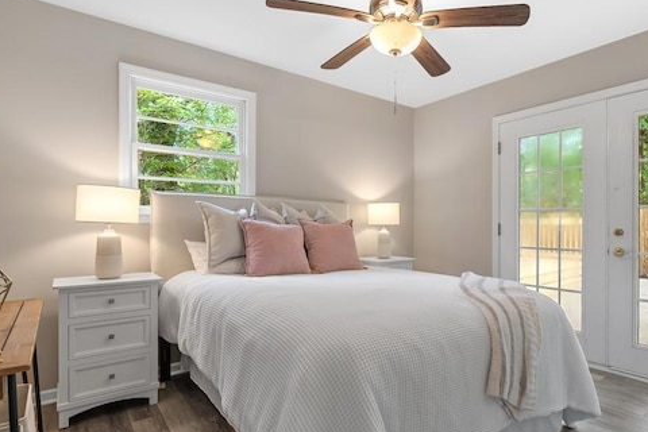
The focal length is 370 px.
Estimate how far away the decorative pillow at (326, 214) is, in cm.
322.6
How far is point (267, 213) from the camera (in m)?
2.906
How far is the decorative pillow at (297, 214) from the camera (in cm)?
305.5
